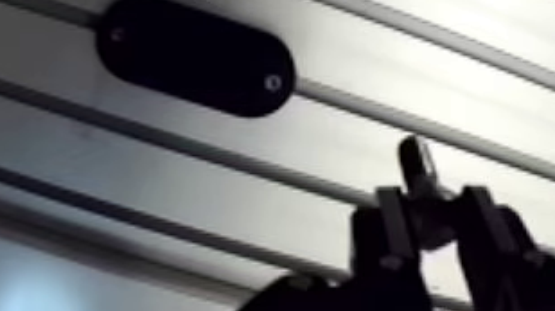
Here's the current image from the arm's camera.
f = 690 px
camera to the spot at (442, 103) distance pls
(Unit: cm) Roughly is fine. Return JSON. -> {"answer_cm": 37}
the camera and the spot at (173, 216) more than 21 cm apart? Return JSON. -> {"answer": true}
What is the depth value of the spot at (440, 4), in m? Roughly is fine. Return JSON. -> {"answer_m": 0.35}
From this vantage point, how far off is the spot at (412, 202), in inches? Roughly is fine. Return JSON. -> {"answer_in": 7}
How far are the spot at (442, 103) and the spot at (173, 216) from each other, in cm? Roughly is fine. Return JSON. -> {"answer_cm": 16}
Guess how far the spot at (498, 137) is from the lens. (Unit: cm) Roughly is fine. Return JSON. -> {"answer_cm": 37}
